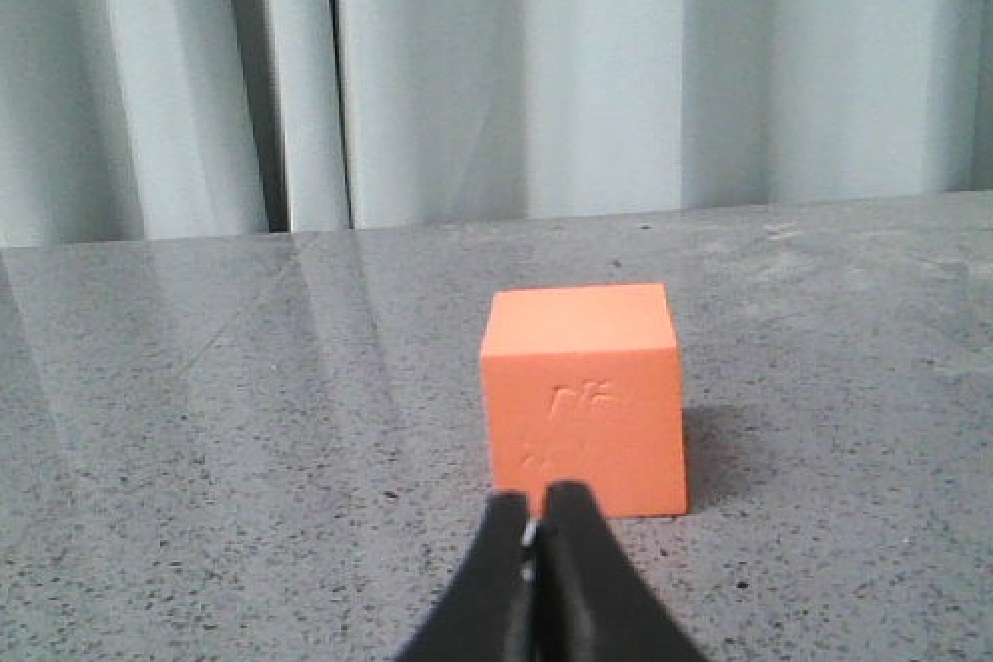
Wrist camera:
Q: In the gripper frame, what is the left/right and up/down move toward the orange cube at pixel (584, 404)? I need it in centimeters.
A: right 1.1 cm / down 6.9 cm
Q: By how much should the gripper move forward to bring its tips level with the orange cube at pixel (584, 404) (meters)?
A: 0.176 m
